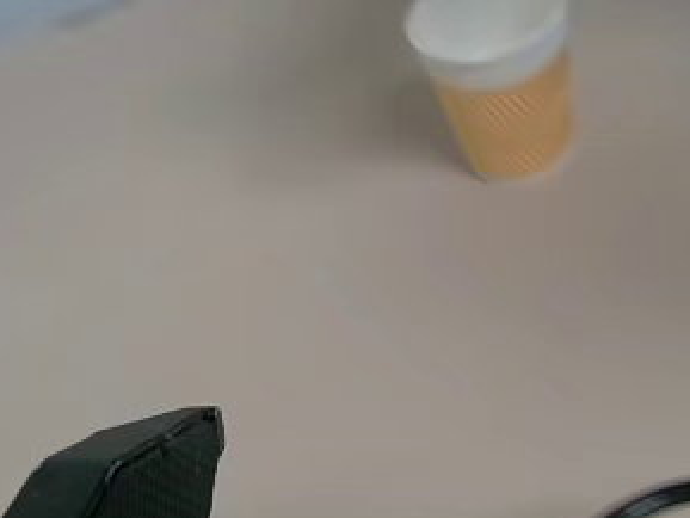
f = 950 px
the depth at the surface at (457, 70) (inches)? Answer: 16.3in
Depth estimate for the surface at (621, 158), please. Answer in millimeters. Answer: 441mm
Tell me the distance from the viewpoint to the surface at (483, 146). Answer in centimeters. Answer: 44.8cm
